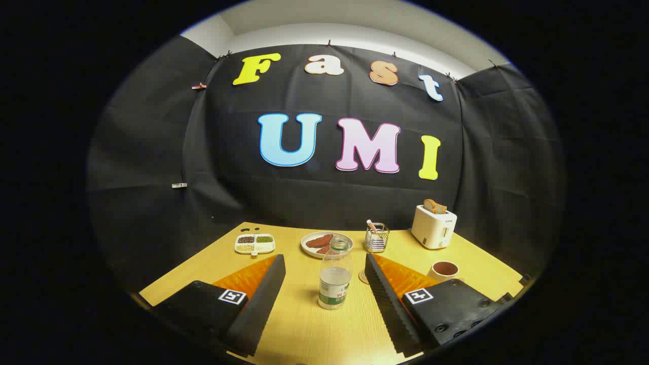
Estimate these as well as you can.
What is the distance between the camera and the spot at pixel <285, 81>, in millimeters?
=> Estimated at 726 millimeters.
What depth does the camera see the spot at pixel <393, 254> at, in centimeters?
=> Maybe 54.0 centimeters.
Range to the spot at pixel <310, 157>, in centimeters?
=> It's roughly 78.5 centimeters from the lens.
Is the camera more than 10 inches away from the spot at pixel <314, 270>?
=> yes
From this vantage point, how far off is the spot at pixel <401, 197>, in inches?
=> Approximately 34.6 inches.
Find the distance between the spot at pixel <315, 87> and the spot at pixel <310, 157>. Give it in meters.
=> Close to 0.472 meters.
